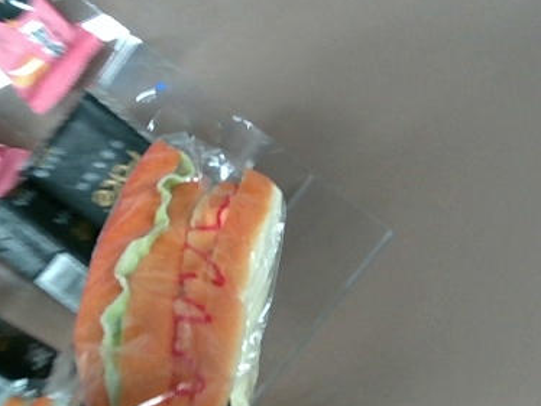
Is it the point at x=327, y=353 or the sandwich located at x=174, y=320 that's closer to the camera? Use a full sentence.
From the camera's viewpoint, the closer of the point at x=327, y=353 and the sandwich located at x=174, y=320 is the sandwich located at x=174, y=320.

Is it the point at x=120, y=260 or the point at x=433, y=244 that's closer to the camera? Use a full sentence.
From the camera's viewpoint, the closer of the point at x=120, y=260 and the point at x=433, y=244 is the point at x=120, y=260.

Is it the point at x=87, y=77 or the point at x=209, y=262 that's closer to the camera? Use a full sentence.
From the camera's viewpoint, the closer of the point at x=87, y=77 and the point at x=209, y=262 is the point at x=209, y=262.

